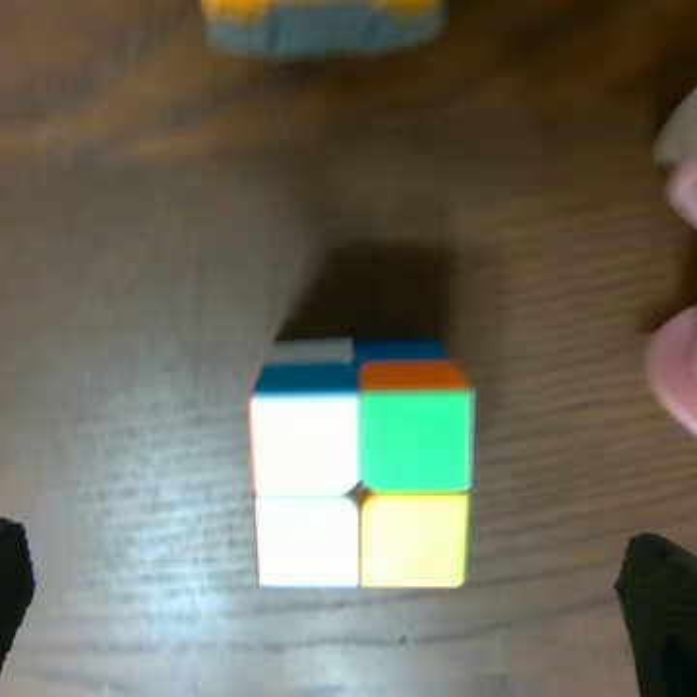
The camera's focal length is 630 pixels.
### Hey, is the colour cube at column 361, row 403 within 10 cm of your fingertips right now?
Yes.

